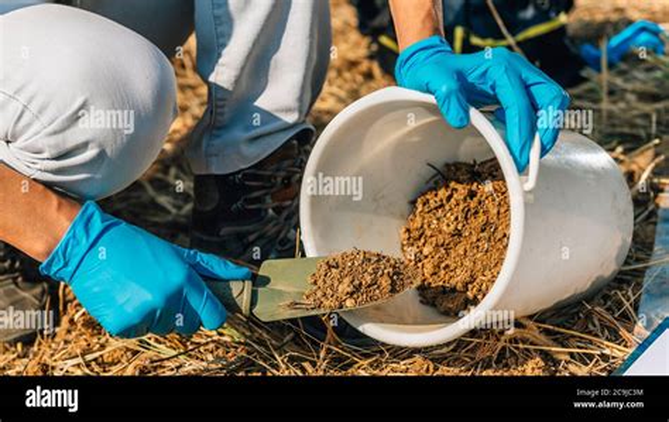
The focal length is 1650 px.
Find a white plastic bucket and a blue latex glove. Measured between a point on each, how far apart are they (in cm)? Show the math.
White plastic bucket: at (398, 170), depth ≈ 179.6 cm
Blue latex glove: at (139, 275), depth ≈ 158.0 cm
Offset across the image ≈ 27.9 cm
Depth offset = 179.6 - 158.0 = 21.6 cm
Straight-line distance = √(offset across the image² + depth offset²) = √(27.9² + 21.6²) = 35.3 cm
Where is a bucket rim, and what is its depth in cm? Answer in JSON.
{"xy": [514, 225], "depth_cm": 158.3}
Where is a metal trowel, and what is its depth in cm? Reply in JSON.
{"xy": [274, 291], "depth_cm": 166.5}
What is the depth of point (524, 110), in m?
1.594
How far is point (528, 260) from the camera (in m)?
1.615
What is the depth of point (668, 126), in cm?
219.8
